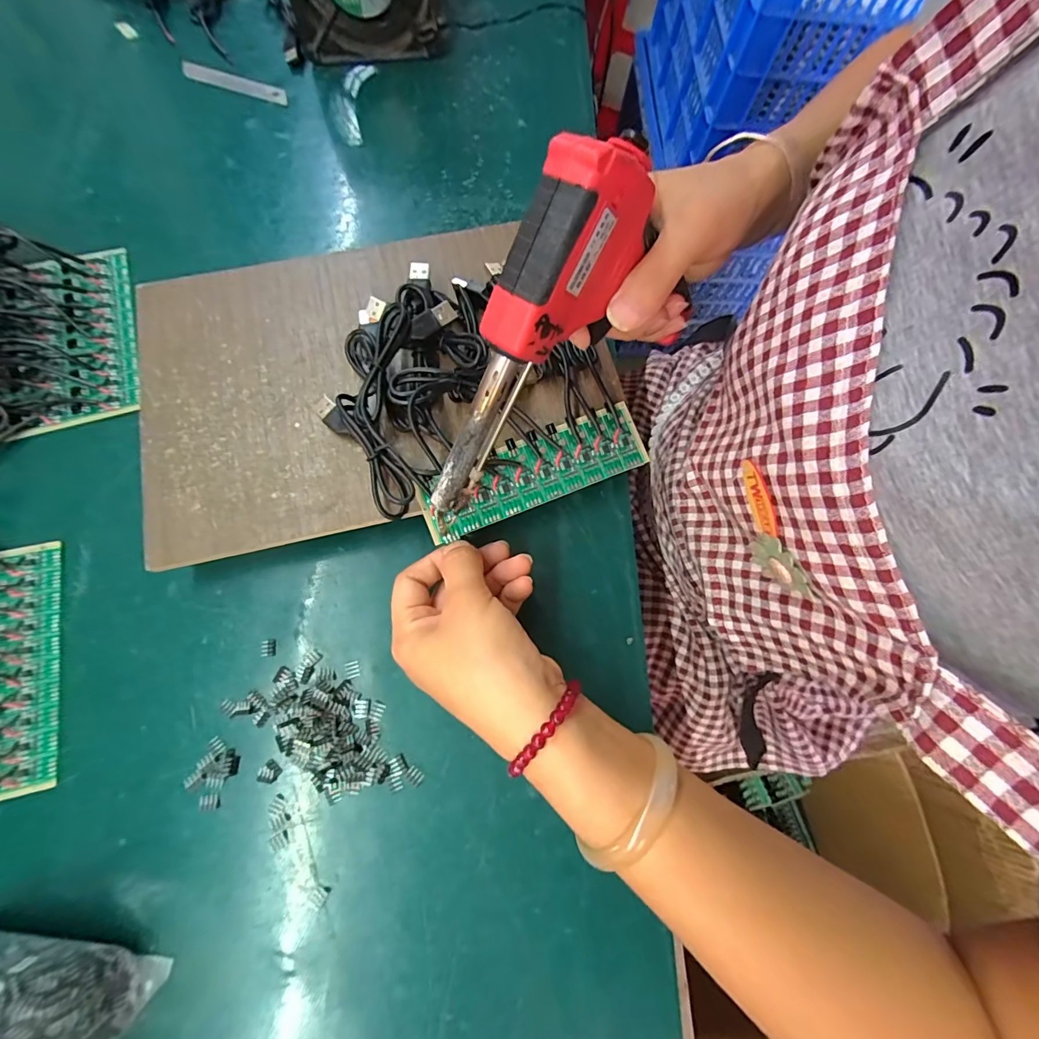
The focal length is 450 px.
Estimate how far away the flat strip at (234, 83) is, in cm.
39.5
